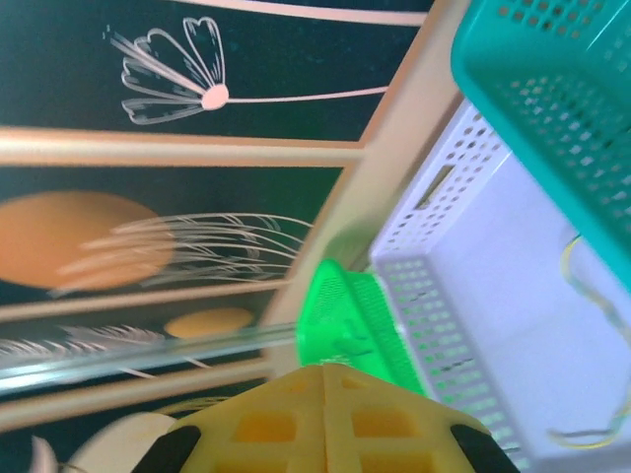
As far as I can tell, the spot at (446, 269) is 479 millimeters from the camera.
The estimated depth of the spot at (511, 177) from the camera is 384 millimeters.
Between the spot at (446, 269) and the spot at (77, 305), the distance is 551 millimeters.
From where the picture was taken, the spot at (96, 299) is about 601 millimeters away.
In this photo, of the spot at (470, 315) and the spot at (558, 79), the more distant one is the spot at (470, 315).
The spot at (77, 305) lies at roughly 603 millimeters from the camera.
